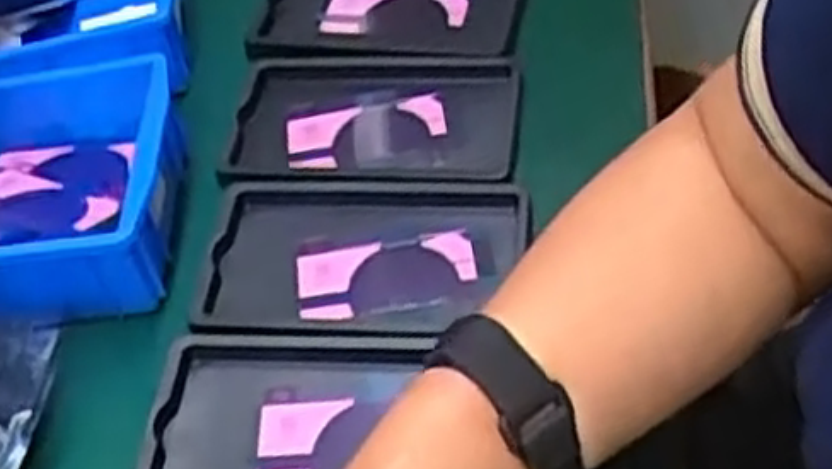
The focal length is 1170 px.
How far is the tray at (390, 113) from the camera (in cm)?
66.1
